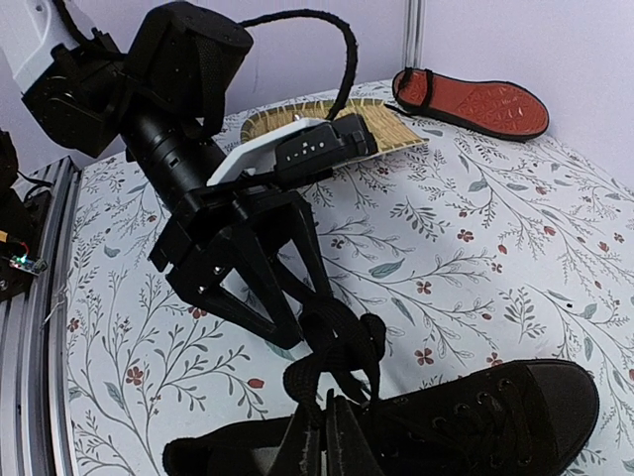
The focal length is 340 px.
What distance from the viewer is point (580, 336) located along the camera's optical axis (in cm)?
21.5

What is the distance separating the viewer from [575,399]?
143 mm

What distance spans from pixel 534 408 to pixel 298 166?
18.8 cm

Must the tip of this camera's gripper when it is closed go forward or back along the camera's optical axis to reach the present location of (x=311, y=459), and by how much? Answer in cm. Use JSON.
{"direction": "back", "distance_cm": 3.2}

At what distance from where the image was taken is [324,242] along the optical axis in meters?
0.306

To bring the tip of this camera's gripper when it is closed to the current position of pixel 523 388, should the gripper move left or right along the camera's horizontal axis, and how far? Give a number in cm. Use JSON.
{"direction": "right", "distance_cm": 11.6}

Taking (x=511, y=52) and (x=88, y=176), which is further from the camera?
(x=511, y=52)

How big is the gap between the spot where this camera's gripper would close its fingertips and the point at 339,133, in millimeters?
125

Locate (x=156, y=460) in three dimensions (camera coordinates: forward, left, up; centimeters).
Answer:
(17.1, 10.7, -14.8)

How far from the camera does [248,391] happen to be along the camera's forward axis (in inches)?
8.27

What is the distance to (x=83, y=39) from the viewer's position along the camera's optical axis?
0.574 ft

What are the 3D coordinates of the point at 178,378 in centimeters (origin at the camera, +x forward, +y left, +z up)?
(21.6, 10.1, -10.3)

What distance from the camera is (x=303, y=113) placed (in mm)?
447

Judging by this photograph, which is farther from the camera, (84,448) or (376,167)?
(376,167)

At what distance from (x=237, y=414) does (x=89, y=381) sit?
0.420 feet

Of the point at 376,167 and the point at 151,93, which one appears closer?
the point at 151,93

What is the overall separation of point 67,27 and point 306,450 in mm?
282

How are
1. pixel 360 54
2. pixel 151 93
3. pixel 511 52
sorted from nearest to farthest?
pixel 151 93 < pixel 511 52 < pixel 360 54

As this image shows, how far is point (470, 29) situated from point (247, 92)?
444 millimetres

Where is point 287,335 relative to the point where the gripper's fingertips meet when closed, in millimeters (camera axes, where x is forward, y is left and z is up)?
(95, 19, -5)

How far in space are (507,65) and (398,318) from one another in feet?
1.683

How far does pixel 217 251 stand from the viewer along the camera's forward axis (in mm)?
173

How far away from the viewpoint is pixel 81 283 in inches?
10.99

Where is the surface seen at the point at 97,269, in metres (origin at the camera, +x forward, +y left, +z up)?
(0.293, 0.225, -0.034)

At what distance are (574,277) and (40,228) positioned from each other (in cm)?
61.2

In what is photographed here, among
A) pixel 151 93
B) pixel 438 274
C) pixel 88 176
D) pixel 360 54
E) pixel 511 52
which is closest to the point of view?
pixel 151 93

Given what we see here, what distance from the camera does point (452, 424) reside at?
0.143 meters
